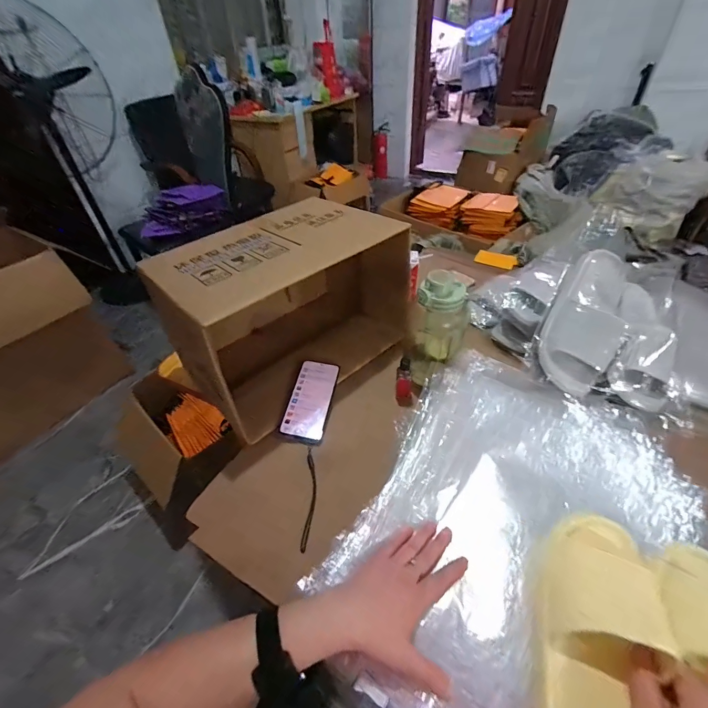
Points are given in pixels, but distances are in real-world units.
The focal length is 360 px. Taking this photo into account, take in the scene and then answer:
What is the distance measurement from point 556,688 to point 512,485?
218mm

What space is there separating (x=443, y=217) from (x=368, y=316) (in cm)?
178.7

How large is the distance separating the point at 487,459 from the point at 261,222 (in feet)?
1.961

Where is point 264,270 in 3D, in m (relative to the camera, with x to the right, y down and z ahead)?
(-0.136, -0.127, 0.542)

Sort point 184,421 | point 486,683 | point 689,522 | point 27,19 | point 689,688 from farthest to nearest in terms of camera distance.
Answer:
point 27,19 → point 184,421 → point 689,522 → point 486,683 → point 689,688

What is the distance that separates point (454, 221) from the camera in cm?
224.4

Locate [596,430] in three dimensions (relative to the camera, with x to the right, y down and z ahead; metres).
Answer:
(0.375, 0.118, 0.553)

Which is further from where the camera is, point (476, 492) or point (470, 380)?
point (470, 380)

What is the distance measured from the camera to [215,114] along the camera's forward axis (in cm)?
188.3

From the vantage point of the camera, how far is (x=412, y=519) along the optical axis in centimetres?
47.9

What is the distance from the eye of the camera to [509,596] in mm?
417

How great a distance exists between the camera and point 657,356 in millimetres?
607

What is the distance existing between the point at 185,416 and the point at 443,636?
41.15 inches

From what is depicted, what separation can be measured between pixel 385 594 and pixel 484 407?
31.2cm

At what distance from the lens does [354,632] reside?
360mm

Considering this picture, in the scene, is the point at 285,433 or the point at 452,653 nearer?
the point at 452,653

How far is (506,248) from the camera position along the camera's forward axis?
1.184 meters

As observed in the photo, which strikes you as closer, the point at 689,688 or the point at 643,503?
the point at 689,688

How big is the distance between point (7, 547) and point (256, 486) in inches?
48.21

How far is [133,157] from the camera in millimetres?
1973

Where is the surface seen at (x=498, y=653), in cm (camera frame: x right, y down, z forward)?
(15.4, 31.7, 37.9)

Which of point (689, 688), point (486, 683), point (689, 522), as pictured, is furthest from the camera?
point (689, 522)

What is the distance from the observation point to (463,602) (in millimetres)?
417
